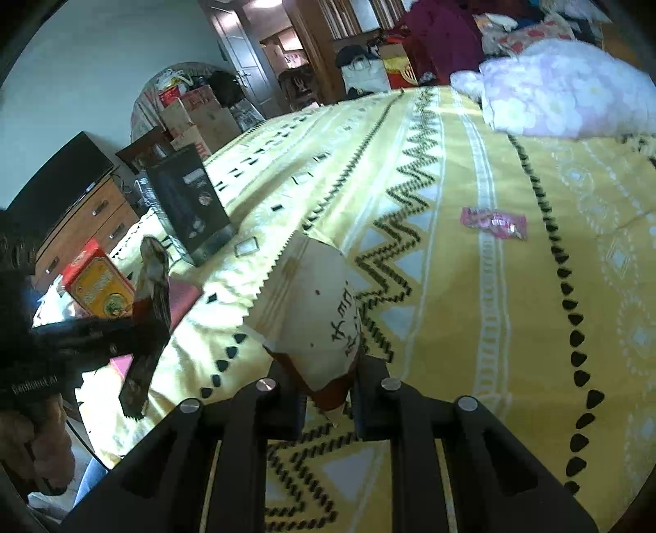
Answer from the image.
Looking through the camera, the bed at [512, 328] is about 0.165 m away.
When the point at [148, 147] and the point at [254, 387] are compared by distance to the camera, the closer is the point at [254, 387].
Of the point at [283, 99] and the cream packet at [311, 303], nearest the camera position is the cream packet at [311, 303].
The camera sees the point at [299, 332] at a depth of 0.071 m.
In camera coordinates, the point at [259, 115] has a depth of 1.870 m.
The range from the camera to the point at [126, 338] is 0.111 m.
